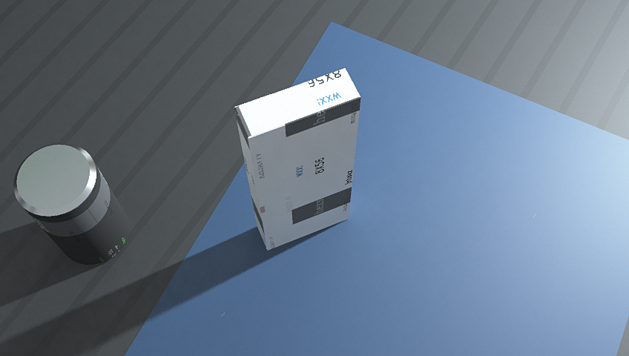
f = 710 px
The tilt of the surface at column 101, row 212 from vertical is 0 degrees.
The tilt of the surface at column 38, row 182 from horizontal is 0 degrees.
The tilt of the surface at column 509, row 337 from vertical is 90 degrees.
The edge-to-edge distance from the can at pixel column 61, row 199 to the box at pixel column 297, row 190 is 12.1 cm.
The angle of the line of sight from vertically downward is 26 degrees.
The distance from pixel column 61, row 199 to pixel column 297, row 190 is 18.6 cm.
